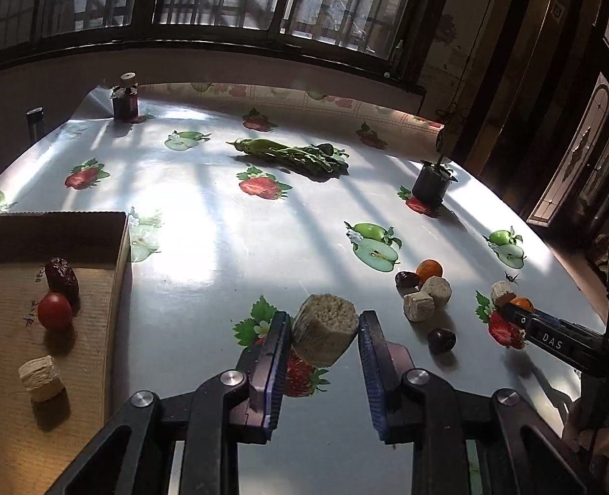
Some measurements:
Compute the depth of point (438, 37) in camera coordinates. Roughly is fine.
Its depth is about 109 cm.
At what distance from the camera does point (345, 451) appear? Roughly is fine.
Close to 17 cm.
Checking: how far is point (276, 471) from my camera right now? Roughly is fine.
That's 15 cm.
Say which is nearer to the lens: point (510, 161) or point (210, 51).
Point (210, 51) is closer to the camera.
